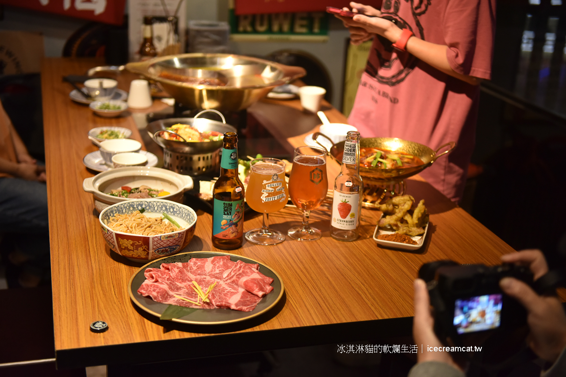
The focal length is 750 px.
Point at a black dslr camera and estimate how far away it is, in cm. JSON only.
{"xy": [472, 298], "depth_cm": 104.7}
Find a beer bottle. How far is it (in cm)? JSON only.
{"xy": [228, 199], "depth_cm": 140.2}
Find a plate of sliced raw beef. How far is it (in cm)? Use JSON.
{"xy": [212, 283], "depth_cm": 130.8}
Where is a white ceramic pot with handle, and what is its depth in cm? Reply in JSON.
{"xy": [135, 181], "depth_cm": 167.0}
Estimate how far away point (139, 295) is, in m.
1.270
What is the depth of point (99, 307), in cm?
126.6
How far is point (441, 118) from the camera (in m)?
1.987
